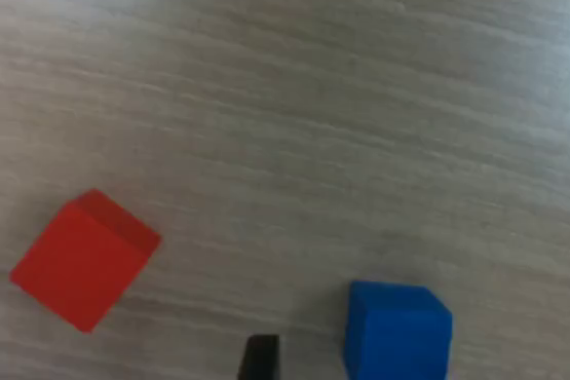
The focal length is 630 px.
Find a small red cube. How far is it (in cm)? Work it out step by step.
Position in the image: (78, 267)
Endpoints: (48, 306), (124, 209)
Size in pixels = sqrt((124 - 48)**2 + (306 - 209)**2) = 123 px
Real size ~ 3.3 cm
Distance from the camera = focal length * real size / size in pixels = 630 * 3.3 / 123 = 16.9 cm
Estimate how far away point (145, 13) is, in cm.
18.5
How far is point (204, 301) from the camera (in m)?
0.19
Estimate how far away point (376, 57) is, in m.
0.19
